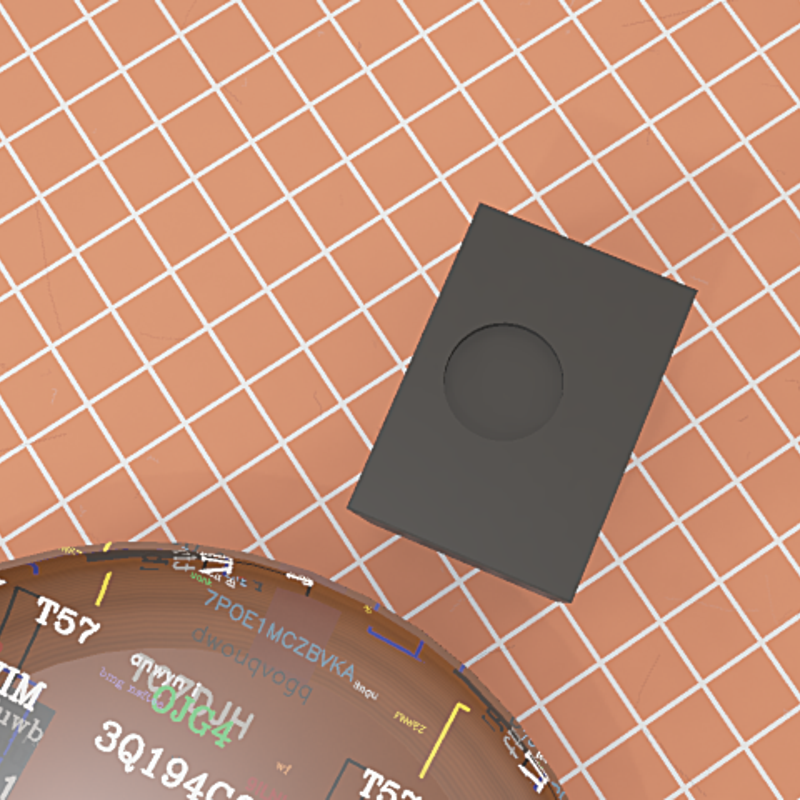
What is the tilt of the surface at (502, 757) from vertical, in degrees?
around 52°
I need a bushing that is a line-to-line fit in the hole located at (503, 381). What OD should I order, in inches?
around 1 in
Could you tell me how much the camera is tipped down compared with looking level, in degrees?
around 80°
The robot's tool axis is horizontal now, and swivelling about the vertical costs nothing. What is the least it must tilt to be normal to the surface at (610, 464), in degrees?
around 90°
